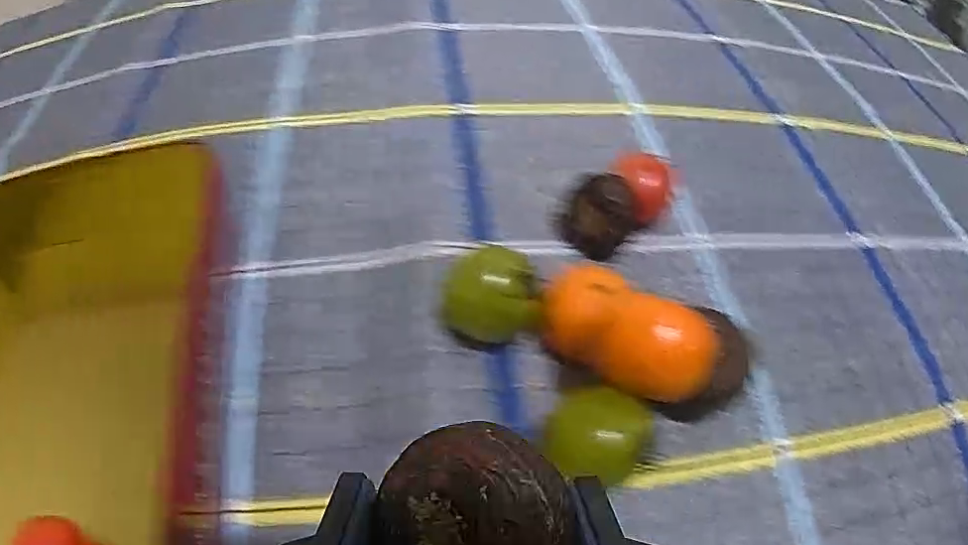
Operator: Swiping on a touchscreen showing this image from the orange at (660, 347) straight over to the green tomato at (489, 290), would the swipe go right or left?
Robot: Left.
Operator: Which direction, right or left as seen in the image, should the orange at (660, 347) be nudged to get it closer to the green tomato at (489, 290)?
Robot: Left.
